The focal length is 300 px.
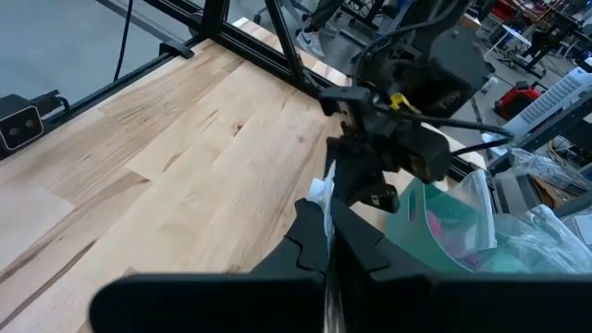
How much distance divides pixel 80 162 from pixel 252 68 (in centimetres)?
40.1

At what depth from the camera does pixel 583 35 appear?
4.004m

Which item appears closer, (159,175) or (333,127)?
(159,175)

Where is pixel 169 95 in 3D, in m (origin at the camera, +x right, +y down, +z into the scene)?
(-0.210, -0.115, 0.504)

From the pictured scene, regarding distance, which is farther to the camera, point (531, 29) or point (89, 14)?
point (531, 29)

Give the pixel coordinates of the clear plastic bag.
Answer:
[319, 193]

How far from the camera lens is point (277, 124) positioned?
1.864ft

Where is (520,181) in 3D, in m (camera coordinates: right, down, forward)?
(1.188, 0.095, 1.559)

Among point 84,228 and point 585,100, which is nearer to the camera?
point 84,228

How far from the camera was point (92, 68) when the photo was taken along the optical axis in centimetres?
148.8

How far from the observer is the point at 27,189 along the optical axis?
321mm

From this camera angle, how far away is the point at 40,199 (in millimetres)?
320

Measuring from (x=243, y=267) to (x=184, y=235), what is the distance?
3.20 inches

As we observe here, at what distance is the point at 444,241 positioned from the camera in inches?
16.04

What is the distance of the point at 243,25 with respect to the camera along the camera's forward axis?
75.8 centimetres

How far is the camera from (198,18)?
26.25 inches

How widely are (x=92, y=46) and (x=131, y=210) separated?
167.0 centimetres

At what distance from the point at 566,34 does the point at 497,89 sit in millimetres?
1507
